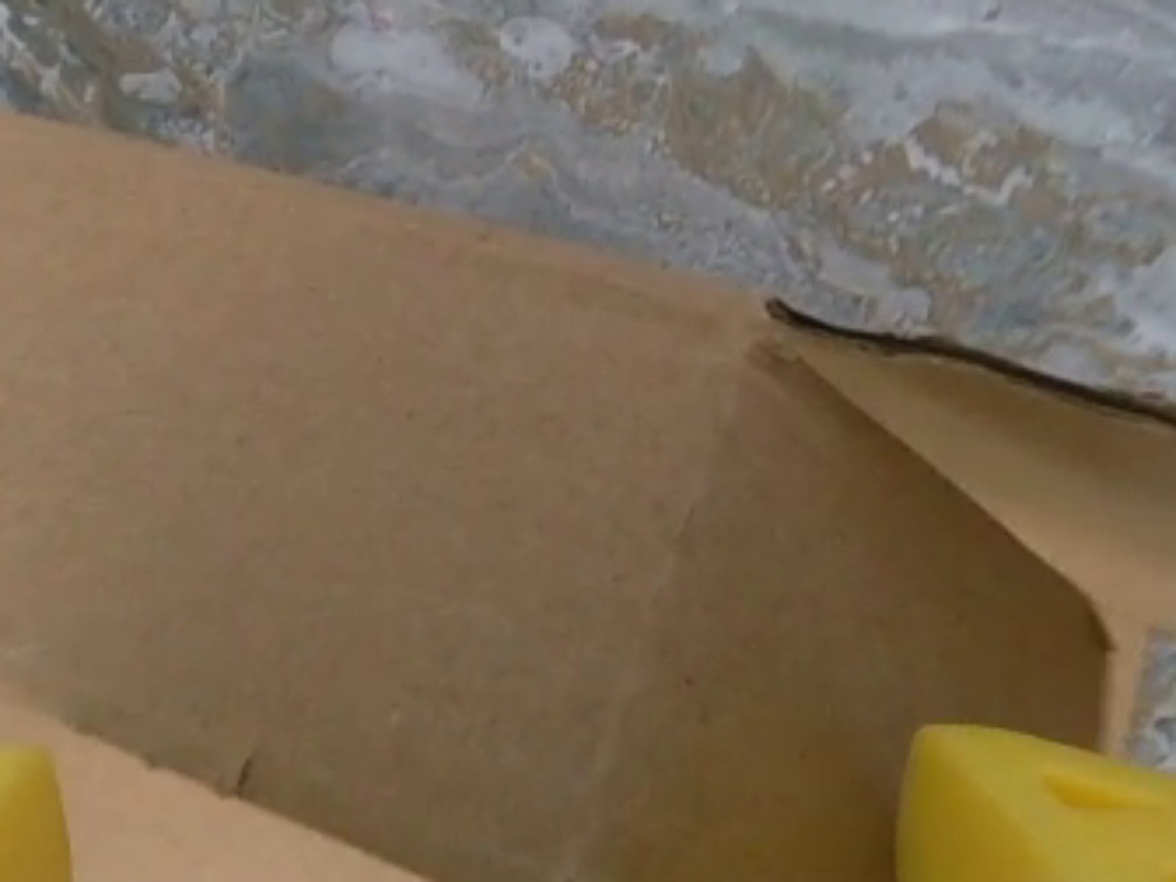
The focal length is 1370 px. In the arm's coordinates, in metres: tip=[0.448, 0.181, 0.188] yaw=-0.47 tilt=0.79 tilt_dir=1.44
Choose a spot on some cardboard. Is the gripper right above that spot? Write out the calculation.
Cardboard: pixel (558, 579)
Where the gripper would land: (482, 802)
Error right in the image ≈ 0.008 m
Error up in the image ≈ 0.014 m
Image right, in the arm's axes = (cos(yaw), sin(yaw)) = (cos(-0.47), sin(-0.47)) = (0.892, -0.453)
Image up, in the arm's axes = (-sin(yaw), cos(yaw)) = (0.453, 0.892)
Move = error right × image right + error up × image up = 0.008 × (0.892, -0.453) + 0.014 × (0.453, 0.892) = (0.013, 0.009) m
Goal = tip + move = (0.448, 0.181) + (0.013, 0.009) = (0.461, 0.190) m
Length of the move = √(0.013² + 0.009²) = 0.016 m
Lined up (within 0.02 m)? 0.016 < 0.02, so yes
